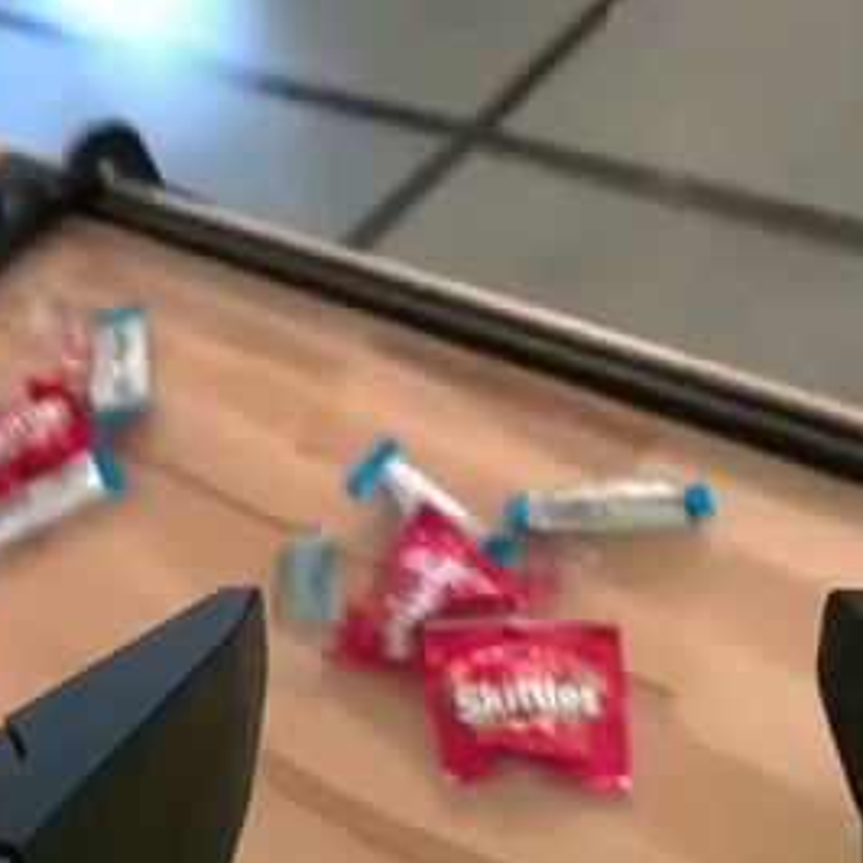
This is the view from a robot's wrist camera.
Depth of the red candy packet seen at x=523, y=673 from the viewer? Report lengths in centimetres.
about 42.1 centimetres
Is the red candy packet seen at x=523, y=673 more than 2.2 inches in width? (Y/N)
Y
